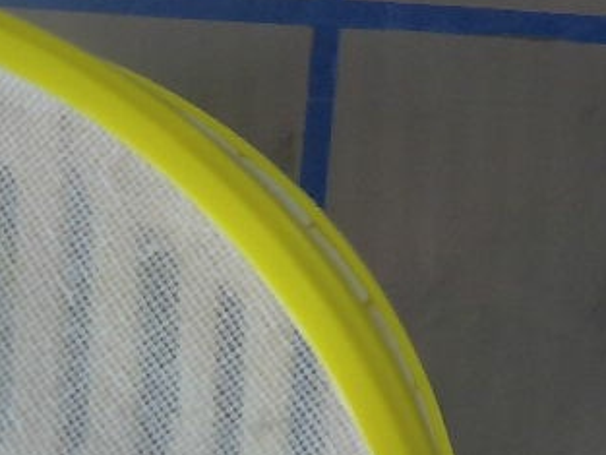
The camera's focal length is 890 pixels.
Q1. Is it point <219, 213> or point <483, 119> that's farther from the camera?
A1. Point <483, 119>.

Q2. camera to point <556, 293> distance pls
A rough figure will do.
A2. Around 320 mm.

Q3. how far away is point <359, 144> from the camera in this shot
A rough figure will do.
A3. Around 328 mm.

